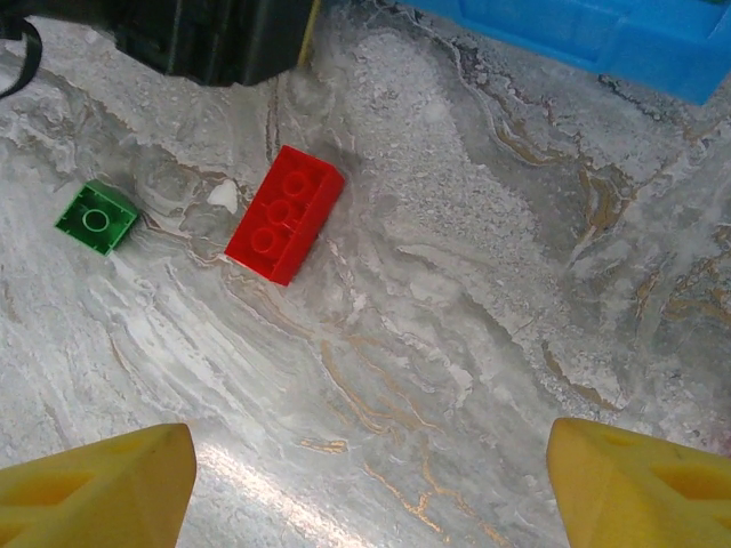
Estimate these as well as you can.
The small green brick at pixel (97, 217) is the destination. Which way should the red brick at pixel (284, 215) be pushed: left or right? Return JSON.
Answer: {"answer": "left"}
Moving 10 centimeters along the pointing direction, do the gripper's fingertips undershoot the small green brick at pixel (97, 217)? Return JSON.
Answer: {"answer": true}
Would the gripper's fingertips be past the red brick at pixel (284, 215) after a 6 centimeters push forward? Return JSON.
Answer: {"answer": false}
